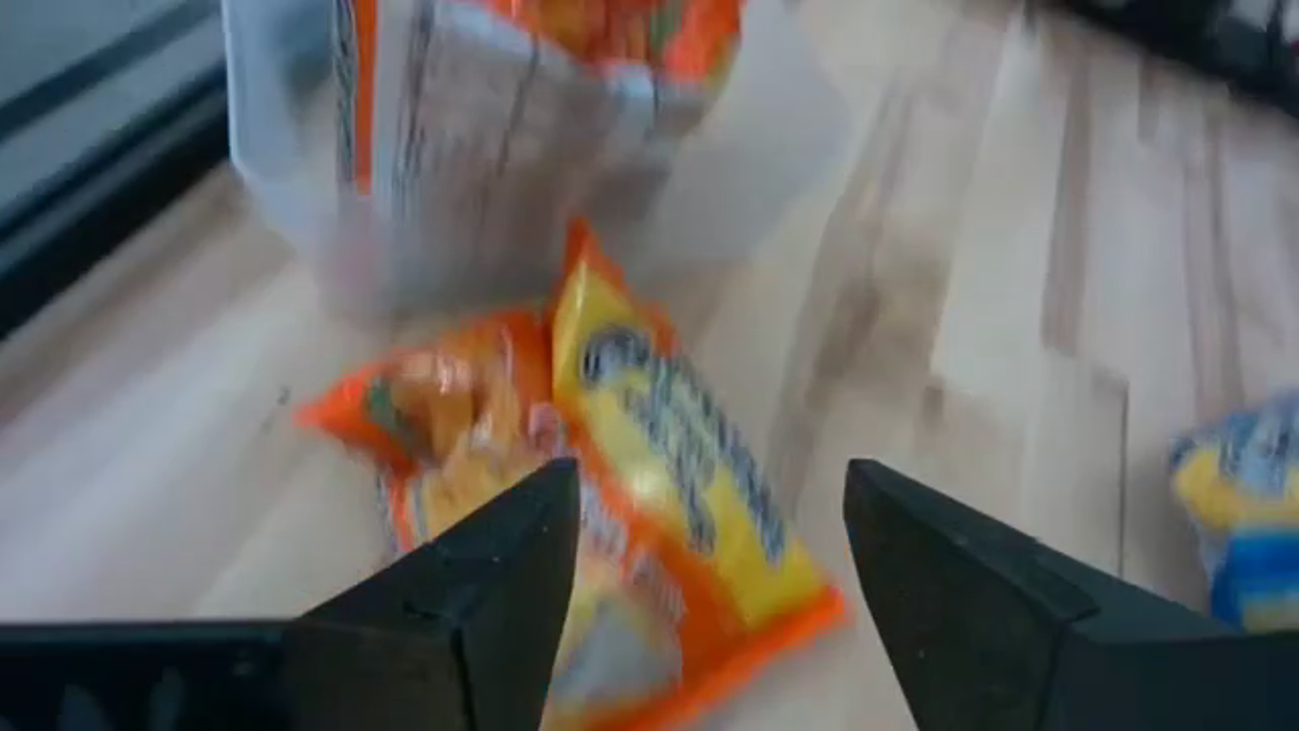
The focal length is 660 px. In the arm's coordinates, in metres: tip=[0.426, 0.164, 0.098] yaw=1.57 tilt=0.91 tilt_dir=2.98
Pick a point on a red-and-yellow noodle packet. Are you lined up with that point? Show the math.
Red-and-yellow noodle packet: at (697, 549)
Going straight down, the gripper lands at: (648, 579)
Error right in the picture ~ 0.012 m
Error up in the picture ~ 0.009 m
Picture right, in the arm's axes = (cos(yaw), sin(yaw)) = (cos(1.57), sin(1.57)) = (0.001, 1.000)
Picture up, in the arm's axes = (-sin(yaw), cos(yaw)) = (-1.000, 0.001)
Move = error right * picture right + error up * picture up = 0.012 * (0.001, 1.000) + 0.009 * (-1.000, 0.001) = (-0.009, 0.012) m
Target = tip + move = (0.426, 0.164) + (-0.009, 0.012) = (0.417, 0.176) m
Length of the move = sqrt((-0.009)**2 + 0.012**2) = 0.015 m
Lined up (within 0.02 m)? 0.015 < 0.02, so yes
